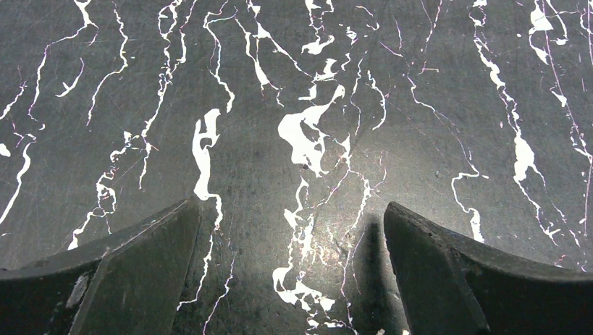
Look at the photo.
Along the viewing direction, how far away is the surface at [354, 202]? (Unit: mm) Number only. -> 161
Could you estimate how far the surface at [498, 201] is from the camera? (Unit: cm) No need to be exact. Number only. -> 17
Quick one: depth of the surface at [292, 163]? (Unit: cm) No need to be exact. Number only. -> 17
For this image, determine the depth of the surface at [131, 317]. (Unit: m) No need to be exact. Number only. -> 0.07
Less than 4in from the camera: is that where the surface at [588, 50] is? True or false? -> False.
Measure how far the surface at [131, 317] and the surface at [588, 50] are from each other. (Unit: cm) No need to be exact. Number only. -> 29
